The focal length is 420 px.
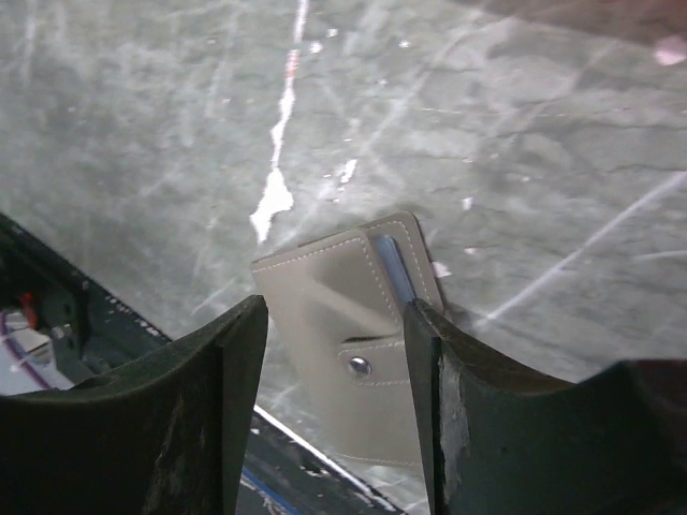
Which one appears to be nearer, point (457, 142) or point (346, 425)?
point (457, 142)

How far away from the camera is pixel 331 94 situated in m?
0.162

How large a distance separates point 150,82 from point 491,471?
8.74 inches

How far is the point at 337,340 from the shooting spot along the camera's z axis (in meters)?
0.182

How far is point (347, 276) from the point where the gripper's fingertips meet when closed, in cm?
2.0

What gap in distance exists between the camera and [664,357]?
134mm

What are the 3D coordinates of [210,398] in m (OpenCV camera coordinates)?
(-0.032, 0.032, 0.094)

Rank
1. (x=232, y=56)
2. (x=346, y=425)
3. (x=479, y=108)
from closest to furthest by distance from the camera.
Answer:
1. (x=479, y=108)
2. (x=232, y=56)
3. (x=346, y=425)

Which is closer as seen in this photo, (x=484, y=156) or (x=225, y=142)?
(x=484, y=156)

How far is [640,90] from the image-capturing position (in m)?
0.116

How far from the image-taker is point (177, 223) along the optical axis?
0.233 metres

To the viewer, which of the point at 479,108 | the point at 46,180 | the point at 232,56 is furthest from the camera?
the point at 46,180

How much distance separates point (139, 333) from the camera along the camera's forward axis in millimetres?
290

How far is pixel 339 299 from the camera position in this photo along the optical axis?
17.3cm

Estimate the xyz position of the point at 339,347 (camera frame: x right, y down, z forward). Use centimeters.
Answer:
(-0.5, 4.0, 18.3)

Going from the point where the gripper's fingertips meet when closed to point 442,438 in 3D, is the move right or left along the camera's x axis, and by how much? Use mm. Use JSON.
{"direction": "right", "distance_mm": 23}

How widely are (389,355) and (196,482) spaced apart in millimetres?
98

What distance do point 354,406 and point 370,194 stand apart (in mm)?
96

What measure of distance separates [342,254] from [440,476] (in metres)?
0.088

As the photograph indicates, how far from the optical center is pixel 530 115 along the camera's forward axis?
13.1 centimetres

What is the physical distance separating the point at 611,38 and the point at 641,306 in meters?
0.081

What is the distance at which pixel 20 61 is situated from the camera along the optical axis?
0.842 feet

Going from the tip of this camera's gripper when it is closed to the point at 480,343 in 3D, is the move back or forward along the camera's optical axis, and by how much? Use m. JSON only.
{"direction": "back", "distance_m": 0.051}

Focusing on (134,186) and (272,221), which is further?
(134,186)

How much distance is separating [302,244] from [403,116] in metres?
0.074

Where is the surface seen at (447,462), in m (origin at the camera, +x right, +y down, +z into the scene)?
(0.020, 0.044, 0.089)

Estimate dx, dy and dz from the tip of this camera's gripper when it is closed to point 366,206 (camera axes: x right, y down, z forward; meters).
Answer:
(0.009, -0.036, 0.021)
